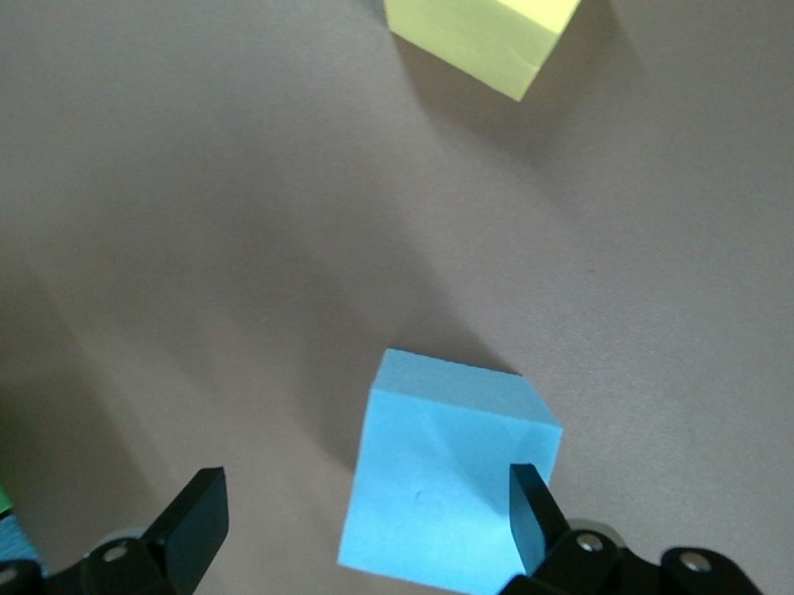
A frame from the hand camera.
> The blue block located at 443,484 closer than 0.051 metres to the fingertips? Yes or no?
Yes.
